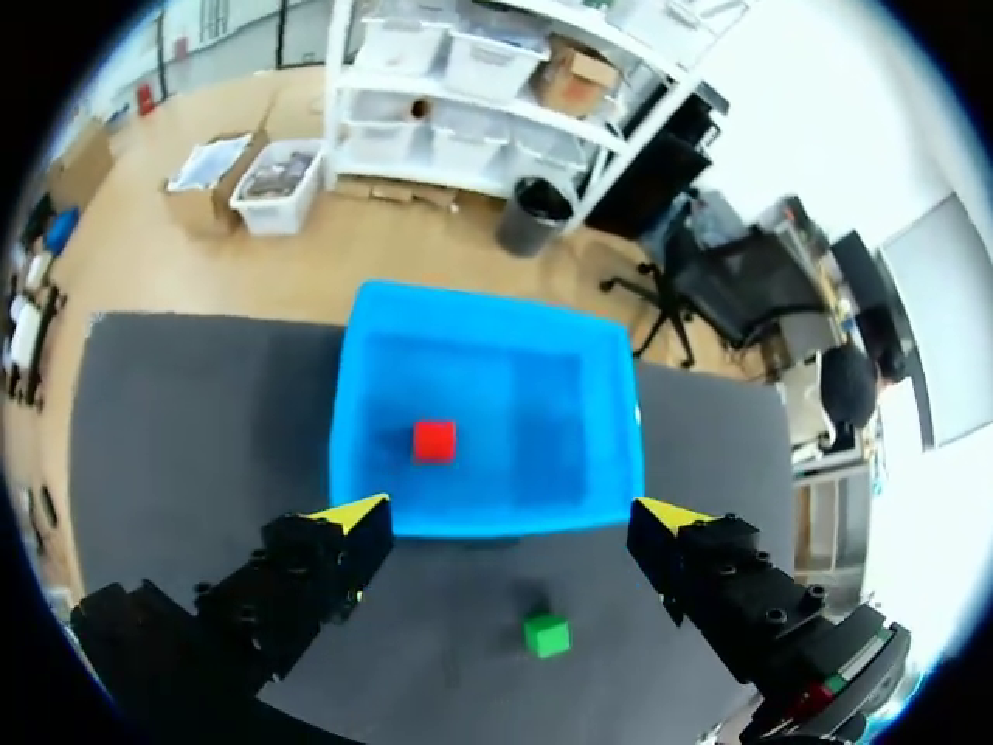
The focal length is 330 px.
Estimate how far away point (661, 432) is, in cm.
35.9
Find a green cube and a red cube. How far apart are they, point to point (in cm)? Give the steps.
Green cube: at (545, 635), depth ≈ 21.5 cm
Red cube: at (433, 441), depth ≈ 23.4 cm
Difference across the image ≈ 19.2 cm
Depth difference = 23.4 - 21.5 = 1.9 cm
Straight-line distance = sqrt(difference across the image^2 + depth difference^2) = sqrt(19.2^2 + 1.9^2) = 19.3 cm
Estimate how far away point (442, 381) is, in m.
0.280
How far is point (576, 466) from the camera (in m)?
0.300
